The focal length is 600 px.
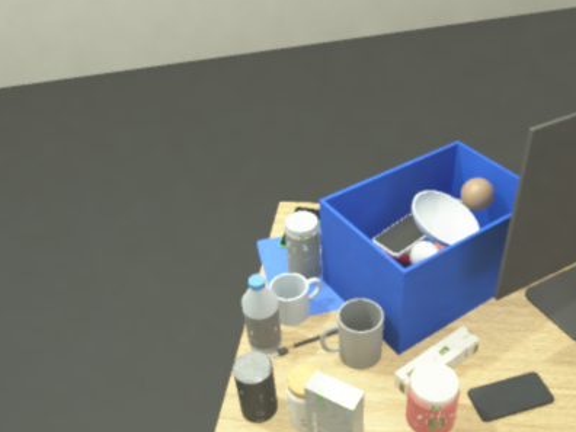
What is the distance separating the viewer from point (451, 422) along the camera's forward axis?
979 millimetres

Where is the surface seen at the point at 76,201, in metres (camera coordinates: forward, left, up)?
(2.839, 0.958, 0.065)

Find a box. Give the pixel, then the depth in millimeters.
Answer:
[441, 352], 1086 millimeters

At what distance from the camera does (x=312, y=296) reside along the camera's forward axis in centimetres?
125.1

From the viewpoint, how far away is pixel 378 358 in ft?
3.69

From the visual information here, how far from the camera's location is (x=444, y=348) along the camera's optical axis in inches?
43.05

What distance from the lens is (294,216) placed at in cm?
125.8

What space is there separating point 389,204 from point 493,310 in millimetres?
317

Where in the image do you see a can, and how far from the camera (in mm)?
(255, 386), 980 mm

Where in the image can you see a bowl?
[442,218]

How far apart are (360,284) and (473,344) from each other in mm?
244

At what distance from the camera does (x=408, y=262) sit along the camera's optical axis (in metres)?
1.21

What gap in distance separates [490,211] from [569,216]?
31.9cm

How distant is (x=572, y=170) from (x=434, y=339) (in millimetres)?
433

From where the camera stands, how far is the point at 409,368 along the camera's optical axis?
106.4cm

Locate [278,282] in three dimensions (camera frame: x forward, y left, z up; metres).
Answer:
(1.237, 0.018, -0.138)

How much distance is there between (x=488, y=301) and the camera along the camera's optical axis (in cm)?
122.9
